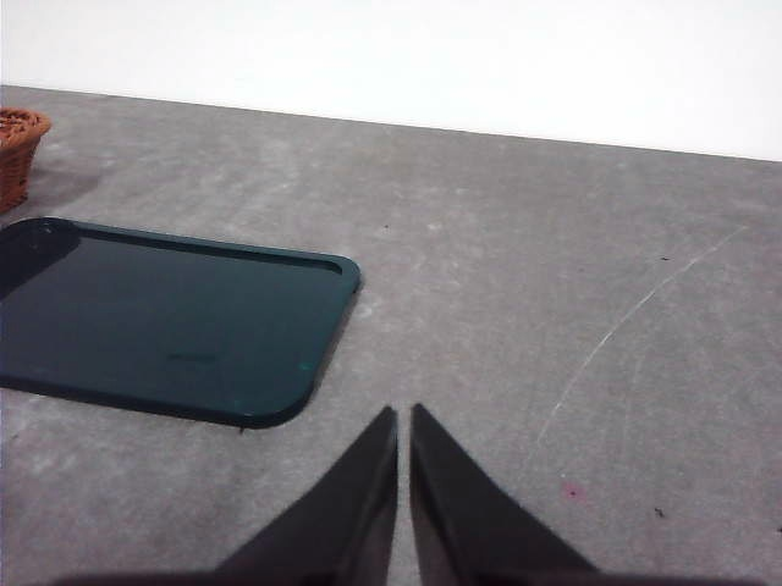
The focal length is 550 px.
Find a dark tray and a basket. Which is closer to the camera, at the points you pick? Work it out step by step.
Dark tray: pixel (193, 329), depth ≈ 32.9 cm
Basket: pixel (22, 127), depth ≈ 43.9 cm
Compare the depths: 32.9 < 43.9
Answer: dark tray
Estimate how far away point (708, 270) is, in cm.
43.2
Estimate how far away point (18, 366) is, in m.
0.293
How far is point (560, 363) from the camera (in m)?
0.326
